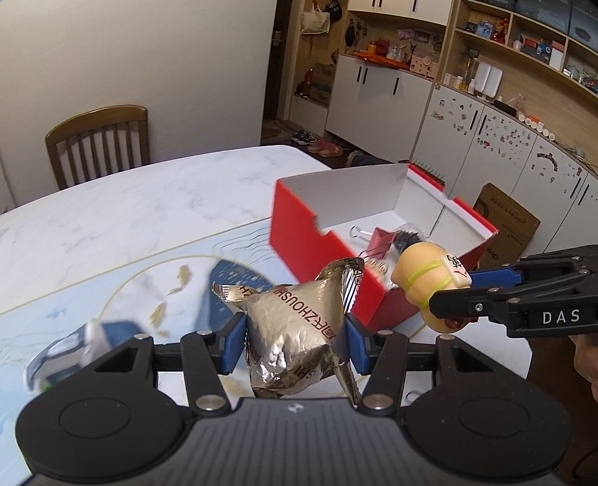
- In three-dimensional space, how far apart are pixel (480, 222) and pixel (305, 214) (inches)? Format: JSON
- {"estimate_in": 11.4}
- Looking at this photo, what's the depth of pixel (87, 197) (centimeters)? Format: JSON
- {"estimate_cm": 45.3}
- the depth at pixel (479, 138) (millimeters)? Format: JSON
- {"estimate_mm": 1535}
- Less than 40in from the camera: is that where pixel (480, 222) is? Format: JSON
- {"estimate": true}
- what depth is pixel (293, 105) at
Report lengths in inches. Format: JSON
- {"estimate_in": 117.4}
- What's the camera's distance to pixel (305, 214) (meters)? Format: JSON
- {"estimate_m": 0.322}
